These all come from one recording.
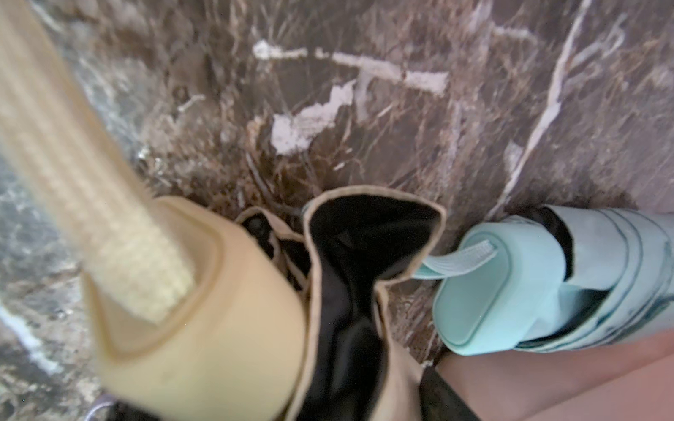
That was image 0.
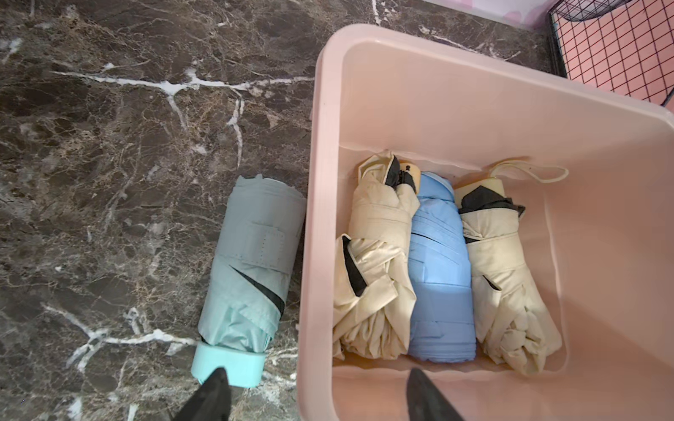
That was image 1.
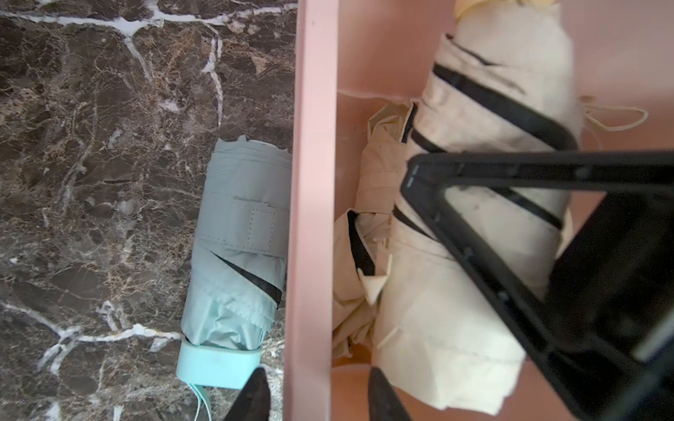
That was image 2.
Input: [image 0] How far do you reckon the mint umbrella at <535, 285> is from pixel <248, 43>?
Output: 11.3cm
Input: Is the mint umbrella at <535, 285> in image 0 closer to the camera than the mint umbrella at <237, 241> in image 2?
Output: yes
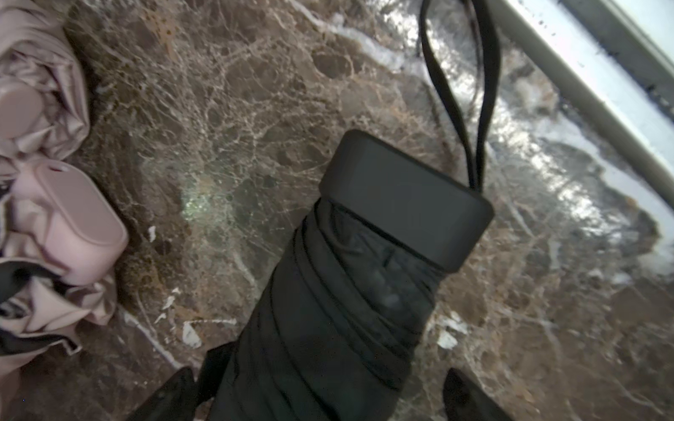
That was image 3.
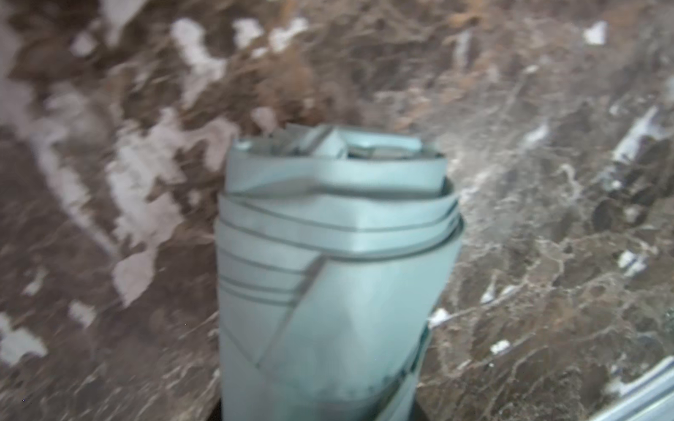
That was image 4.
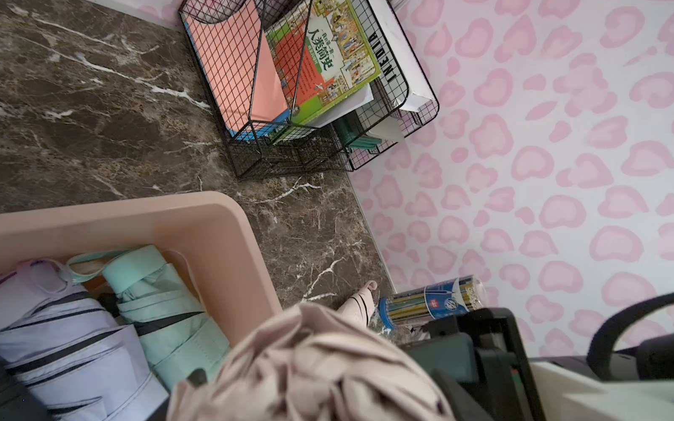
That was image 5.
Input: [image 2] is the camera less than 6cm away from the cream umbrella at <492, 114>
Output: no
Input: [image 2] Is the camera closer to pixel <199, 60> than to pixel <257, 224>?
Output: no
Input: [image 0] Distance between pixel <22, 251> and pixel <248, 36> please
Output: 7.1cm
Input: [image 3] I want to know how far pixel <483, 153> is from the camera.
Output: 10.7cm
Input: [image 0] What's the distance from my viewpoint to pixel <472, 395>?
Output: 14.5cm
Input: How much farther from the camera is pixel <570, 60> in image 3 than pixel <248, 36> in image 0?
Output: 3.9cm
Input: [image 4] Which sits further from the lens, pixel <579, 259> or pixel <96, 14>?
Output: pixel <579, 259>
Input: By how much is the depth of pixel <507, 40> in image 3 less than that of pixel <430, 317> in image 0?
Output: 4.1cm
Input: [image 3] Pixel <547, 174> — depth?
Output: 10.6cm
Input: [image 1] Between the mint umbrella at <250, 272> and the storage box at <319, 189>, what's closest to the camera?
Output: the storage box
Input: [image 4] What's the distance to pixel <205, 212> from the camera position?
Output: 8.7cm
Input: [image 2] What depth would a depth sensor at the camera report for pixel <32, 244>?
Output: 18.2cm
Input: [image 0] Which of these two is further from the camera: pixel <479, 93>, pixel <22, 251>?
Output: pixel <479, 93>
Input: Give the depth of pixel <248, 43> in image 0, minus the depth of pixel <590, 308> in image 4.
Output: -7.4cm
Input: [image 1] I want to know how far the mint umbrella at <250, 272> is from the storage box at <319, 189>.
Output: 11.7cm
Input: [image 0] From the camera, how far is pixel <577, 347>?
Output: 13.2cm
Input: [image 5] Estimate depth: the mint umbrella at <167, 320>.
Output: 22.2cm
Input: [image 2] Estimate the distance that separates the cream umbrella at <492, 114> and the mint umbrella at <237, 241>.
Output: 15.0cm
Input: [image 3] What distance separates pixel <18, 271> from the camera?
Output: 9.3cm
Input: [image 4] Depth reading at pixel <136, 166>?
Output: 7.9cm
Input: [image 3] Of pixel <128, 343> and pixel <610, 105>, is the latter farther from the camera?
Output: no
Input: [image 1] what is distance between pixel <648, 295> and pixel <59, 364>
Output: 45.6cm
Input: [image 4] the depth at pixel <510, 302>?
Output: 12.5cm
